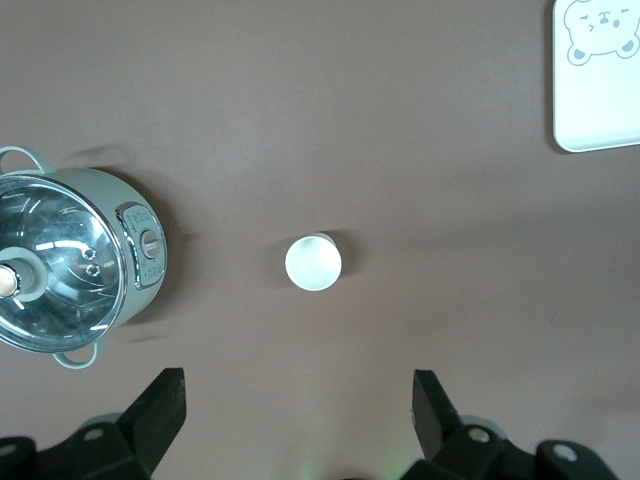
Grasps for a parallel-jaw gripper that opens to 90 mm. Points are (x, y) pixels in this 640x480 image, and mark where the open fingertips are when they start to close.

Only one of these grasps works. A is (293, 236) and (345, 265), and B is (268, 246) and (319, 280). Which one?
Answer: A

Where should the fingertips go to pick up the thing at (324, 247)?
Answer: [[286, 248], [344, 267]]

